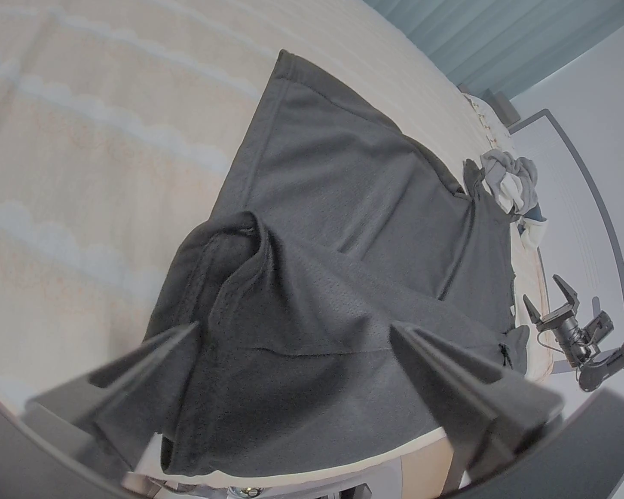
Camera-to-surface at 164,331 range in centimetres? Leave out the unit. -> 8.3
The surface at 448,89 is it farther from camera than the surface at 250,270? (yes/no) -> Yes
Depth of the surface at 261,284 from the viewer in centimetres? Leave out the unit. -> 11.3
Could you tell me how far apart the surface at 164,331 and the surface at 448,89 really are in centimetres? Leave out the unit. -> 116.2
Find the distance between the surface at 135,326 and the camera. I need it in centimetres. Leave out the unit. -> 7.9
